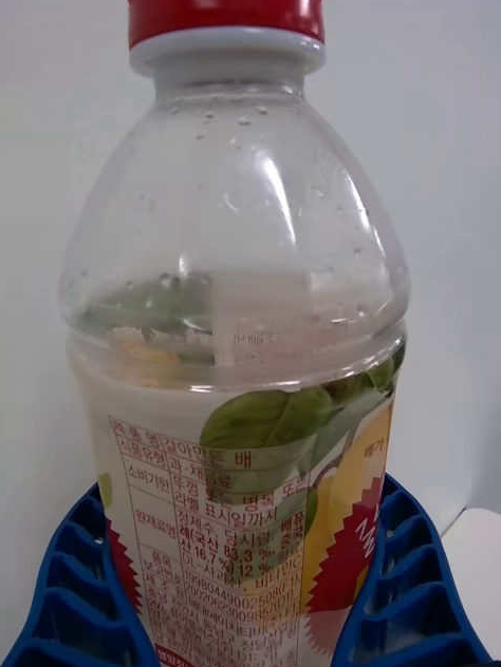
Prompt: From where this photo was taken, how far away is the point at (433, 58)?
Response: 0.337 metres

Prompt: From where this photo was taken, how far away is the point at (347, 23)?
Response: 0.264 metres

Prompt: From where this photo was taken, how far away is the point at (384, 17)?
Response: 0.287 metres

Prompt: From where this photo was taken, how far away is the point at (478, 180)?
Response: 0.431 metres

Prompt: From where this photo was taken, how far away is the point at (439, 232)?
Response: 0.393 metres

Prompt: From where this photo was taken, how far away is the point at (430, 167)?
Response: 0.362 metres

